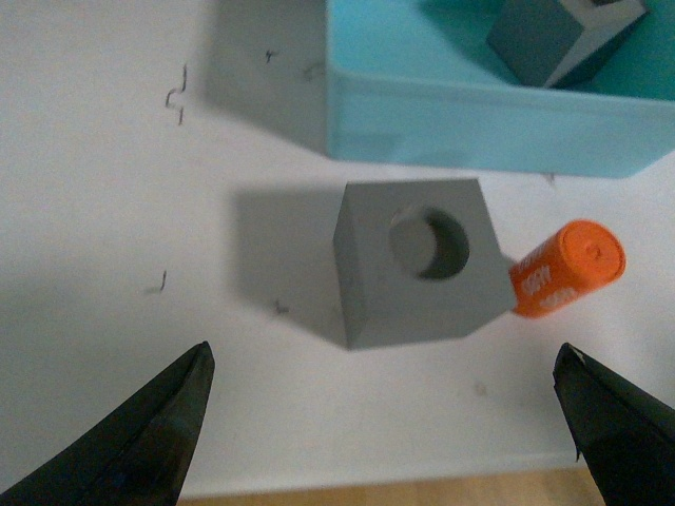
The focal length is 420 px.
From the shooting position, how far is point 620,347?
1.056 feet

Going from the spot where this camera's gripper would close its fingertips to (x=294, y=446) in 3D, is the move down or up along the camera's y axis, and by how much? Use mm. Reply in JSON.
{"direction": "down", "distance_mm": 98}

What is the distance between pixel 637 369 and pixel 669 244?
130 millimetres

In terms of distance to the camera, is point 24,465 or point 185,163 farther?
point 185,163

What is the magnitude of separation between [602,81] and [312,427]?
437mm

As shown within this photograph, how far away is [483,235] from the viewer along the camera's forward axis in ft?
0.849

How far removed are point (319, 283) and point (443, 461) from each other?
5.81 inches

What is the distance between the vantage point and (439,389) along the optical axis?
29.2 centimetres

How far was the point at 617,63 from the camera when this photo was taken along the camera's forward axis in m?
0.412

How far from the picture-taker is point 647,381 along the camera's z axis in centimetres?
31.4

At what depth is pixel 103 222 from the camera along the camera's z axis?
0.317 meters

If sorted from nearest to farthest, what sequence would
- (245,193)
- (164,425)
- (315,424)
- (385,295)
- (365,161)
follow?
1. (164,425)
2. (385,295)
3. (315,424)
4. (245,193)
5. (365,161)

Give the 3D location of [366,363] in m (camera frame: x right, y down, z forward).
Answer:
(0.020, 0.072, 0.294)

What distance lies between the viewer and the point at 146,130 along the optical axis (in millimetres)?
356

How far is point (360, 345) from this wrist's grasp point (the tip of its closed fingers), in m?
0.184

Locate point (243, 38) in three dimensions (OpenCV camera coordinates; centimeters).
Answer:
(-9.3, -21.9, 41.5)

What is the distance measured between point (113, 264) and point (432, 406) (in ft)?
0.815

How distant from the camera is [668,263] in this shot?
0.361 metres

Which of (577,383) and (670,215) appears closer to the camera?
(577,383)

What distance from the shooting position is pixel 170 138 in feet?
1.166

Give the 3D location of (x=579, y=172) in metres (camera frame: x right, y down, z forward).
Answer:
(0.221, -0.079, 0.382)

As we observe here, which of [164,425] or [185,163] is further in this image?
[185,163]

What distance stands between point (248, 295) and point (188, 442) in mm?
222

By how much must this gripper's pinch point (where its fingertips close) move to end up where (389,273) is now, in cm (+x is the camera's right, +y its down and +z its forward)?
(2.1, -1.3, 13.8)

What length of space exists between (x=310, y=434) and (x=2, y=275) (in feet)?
0.787

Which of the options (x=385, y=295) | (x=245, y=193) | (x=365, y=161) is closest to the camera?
(x=385, y=295)

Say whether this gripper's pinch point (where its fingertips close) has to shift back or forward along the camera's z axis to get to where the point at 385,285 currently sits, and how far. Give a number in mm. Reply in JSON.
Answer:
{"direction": "forward", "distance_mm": 135}
